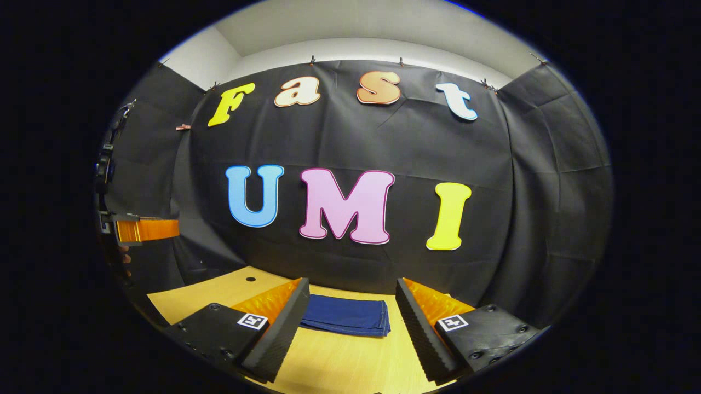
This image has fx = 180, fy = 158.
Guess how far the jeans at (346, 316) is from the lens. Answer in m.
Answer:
0.505
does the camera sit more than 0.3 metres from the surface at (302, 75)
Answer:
yes
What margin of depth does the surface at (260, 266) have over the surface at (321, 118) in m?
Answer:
0.106
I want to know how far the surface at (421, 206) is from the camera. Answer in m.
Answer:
0.632
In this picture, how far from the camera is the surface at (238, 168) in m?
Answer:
0.698
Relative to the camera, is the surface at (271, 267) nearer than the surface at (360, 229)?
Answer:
no
